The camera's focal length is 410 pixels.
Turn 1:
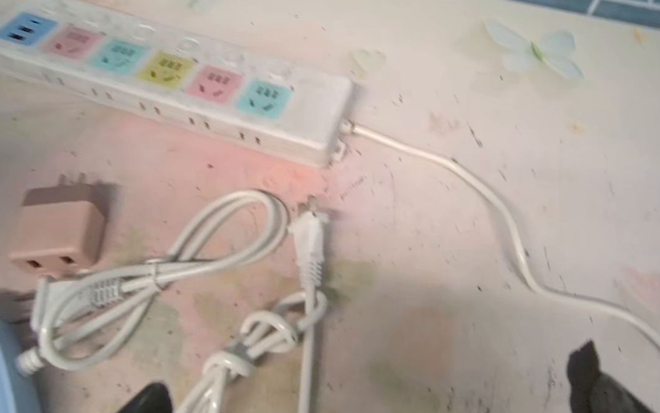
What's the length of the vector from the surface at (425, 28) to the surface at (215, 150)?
26.2 cm
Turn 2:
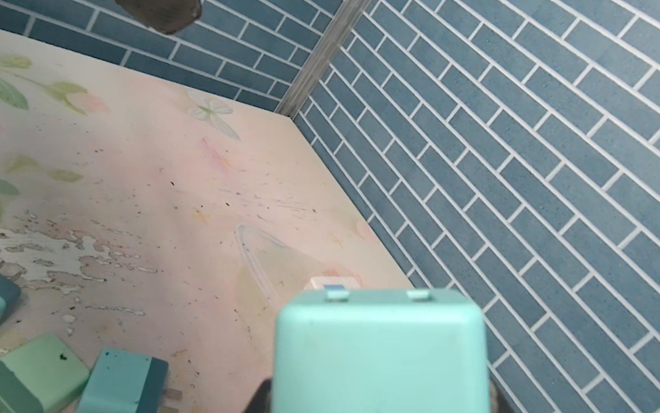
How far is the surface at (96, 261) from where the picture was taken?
38.2 cm
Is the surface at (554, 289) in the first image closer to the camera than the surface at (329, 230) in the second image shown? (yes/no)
Yes
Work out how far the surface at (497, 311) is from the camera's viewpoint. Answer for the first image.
28.6 cm
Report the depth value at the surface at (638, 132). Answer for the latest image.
51.6 cm
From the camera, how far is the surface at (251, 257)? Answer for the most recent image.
51.6 cm
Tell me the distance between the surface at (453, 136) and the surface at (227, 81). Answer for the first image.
20.2 cm
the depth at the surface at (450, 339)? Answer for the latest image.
7.8 cm
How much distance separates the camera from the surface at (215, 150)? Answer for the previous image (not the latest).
34.9 cm
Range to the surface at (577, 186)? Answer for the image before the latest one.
34.2 cm
